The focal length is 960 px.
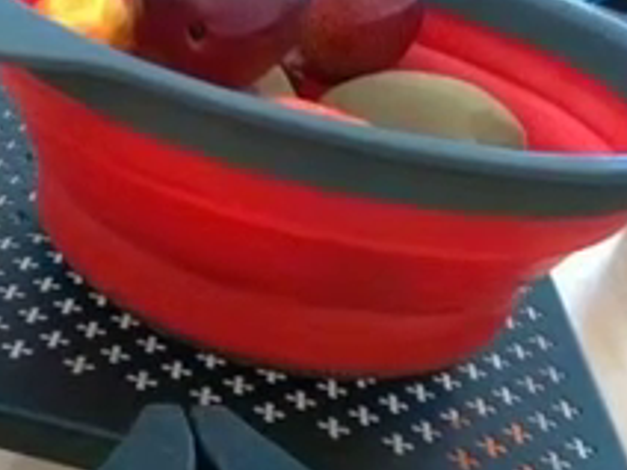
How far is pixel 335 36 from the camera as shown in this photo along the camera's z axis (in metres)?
0.306

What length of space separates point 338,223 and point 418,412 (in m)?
0.077

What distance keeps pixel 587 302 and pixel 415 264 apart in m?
0.459

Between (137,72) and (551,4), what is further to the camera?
(551,4)

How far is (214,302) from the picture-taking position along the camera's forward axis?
221 mm

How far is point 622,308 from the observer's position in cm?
64.4

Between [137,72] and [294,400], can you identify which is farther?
[294,400]

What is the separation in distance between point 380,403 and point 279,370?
26 mm

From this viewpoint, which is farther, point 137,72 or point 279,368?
point 279,368

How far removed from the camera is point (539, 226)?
0.660 feet

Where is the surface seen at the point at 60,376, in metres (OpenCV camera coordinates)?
(-0.060, 0.034, 0.221)

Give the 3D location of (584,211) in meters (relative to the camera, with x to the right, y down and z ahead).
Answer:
(0.050, -0.004, 0.201)

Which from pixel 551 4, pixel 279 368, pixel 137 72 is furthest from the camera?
pixel 551 4

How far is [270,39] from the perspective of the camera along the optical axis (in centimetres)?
24.4

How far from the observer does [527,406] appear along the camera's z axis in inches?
10.46

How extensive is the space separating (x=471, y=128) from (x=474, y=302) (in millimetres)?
67

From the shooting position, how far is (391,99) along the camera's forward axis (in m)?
0.293

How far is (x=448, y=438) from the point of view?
0.801 ft

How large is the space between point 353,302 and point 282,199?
0.128 ft

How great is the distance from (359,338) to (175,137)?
7.1 cm

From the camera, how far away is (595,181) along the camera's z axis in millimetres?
191

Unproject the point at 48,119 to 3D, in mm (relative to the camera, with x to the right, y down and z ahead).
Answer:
(-59, -26, 207)

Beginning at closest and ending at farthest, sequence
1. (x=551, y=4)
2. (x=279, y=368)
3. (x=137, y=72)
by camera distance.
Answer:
(x=137, y=72), (x=279, y=368), (x=551, y=4)
